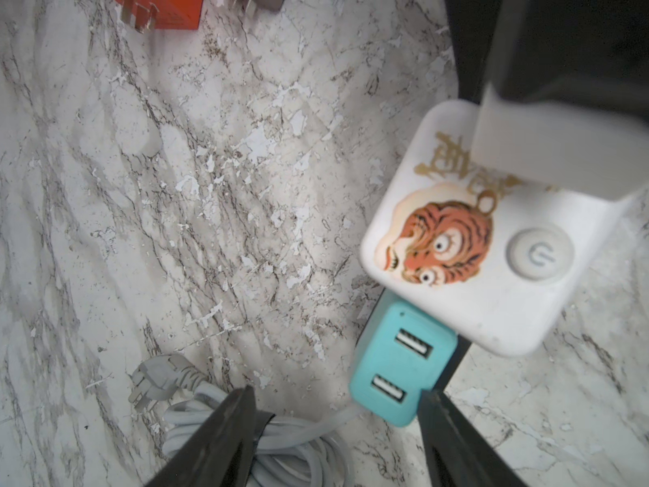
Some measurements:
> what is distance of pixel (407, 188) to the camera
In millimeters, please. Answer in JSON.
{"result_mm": 82}
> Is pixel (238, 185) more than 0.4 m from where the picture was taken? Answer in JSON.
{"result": false}
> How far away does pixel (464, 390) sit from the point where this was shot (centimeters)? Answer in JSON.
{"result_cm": 15.8}
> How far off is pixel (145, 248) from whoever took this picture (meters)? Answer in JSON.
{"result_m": 0.258}
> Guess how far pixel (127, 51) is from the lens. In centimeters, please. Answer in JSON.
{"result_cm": 26.7}
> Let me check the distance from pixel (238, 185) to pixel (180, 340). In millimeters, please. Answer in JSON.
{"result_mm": 136}
